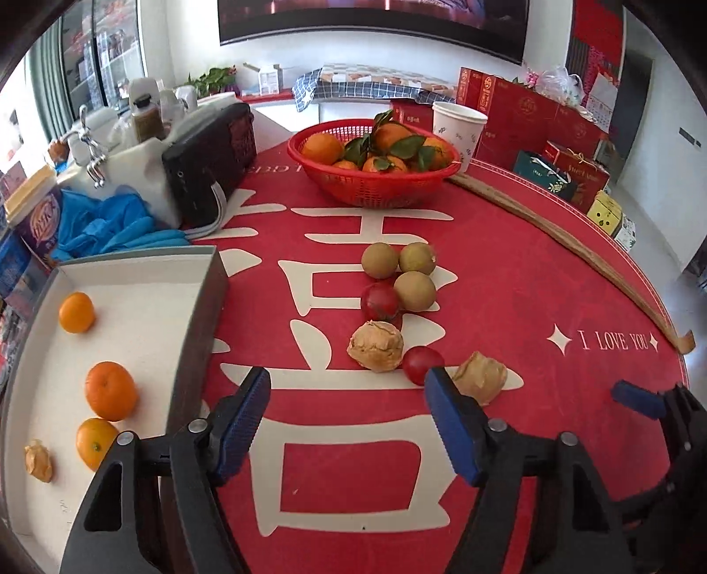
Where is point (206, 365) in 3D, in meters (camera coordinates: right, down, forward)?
(-0.083, 0.038, 0.143)

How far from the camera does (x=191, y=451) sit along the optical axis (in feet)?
0.178

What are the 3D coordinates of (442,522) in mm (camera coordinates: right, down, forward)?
(49, 111, 97)

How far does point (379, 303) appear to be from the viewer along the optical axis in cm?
15.4

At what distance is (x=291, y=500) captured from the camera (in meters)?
0.105

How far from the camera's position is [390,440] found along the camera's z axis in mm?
125

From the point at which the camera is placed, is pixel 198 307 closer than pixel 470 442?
No

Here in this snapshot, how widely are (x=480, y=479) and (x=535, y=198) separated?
14.88 inches

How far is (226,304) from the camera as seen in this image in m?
0.174

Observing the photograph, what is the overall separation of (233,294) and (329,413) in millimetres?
106

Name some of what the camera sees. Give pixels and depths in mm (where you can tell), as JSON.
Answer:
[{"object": "husked berry", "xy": [39, 460]}, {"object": "black radio", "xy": [208, 168], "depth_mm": 192}, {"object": "paper cup", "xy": [458, 128], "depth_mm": 250}, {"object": "grey-walled white tray", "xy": [201, 309], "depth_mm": 137}]

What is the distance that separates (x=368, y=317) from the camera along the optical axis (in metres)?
0.159

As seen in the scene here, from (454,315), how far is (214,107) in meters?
0.329

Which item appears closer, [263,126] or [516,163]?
[263,126]

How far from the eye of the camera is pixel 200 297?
136mm

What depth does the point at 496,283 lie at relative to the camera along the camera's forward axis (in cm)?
18.9

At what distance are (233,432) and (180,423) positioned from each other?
0.214 feet

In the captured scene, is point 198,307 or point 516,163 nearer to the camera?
point 198,307
